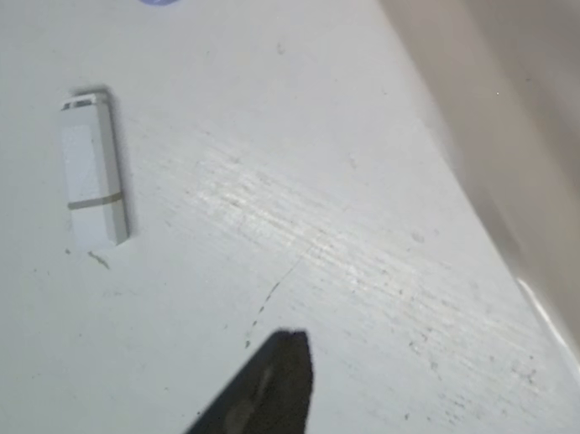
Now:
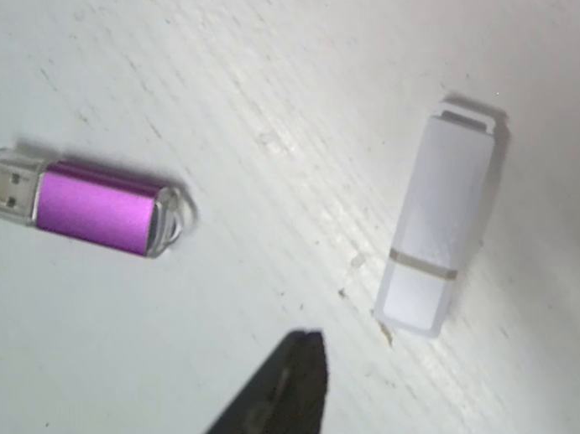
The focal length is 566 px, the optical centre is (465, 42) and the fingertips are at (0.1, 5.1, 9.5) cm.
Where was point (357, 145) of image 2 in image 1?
[38, 154]
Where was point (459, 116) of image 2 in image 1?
[74, 103]
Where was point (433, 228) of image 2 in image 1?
[85, 176]
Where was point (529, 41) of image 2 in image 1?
[100, 36]
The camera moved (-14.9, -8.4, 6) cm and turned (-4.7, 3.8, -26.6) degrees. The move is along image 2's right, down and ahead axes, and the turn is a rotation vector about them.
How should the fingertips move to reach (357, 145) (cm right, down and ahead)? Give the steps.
Match in image 1: (38, 154)
Lens distortion: small
Without the rotation = (38, 154) rotated by (4.7, -3.8, 26.6) degrees = (-18, -109)
Shift in x = -18 - 357 = -375 px
Pixels from centre = -18 - 465 = -483 px
Depth = (focal length × move right - pixels from centre × move ahead) / shift = (566 × (-14.9) - (-483) × 6) / (-375) = (-8433.4 - (-2898)) / (-375) = -5535.4 / (-375) = 14.8 cm
Right of the camera ≈ -2.8 cm
Down from the camera ≈ 2.5 cm
From the fingertips = (right, down, depth) - fingertips = (-2.8, 2.5, 14.8) - (0.1, 5.1, 9.5) = (-2.9, -2.6, 5.3) cm
Would closing now pinch that exact spot? no
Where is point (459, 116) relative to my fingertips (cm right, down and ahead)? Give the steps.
Match in image 1: (74, 103)
Lens distortion: small
Without the rotation = (74, 103) rotated by (4.7, -3.8, 26.6) degrees = (40, -141)
Shift in x = 40 - 459 = -419 px
Pixels from centre = 40 - 465 = -425 px
Depth = (focal length × move right - pixels from centre × move ahead) / shift = (566 × (-14.9) - (-425) × 6) / (-419) = (-8433.4 - (-2550)) / (-419) = -5883.4 / (-419) = 14.0 cm
Right of the camera = (x - centre x) × depth / focal length = (459 - 465) × 14.0 / 566 = -0.1 cm
Down from the camera = (y - centre y) × depth / focal length = (116 - 42) × 14.0 / 566 = 1.8 cm
From the fingertips = (right, down, depth) - fingertips = (-0.1, 1.8, 14.0) - (0.1, 5.1, 9.5) = (-0.2, -3.3, 4.5) cm
Would closing now pinch that exact spot? no
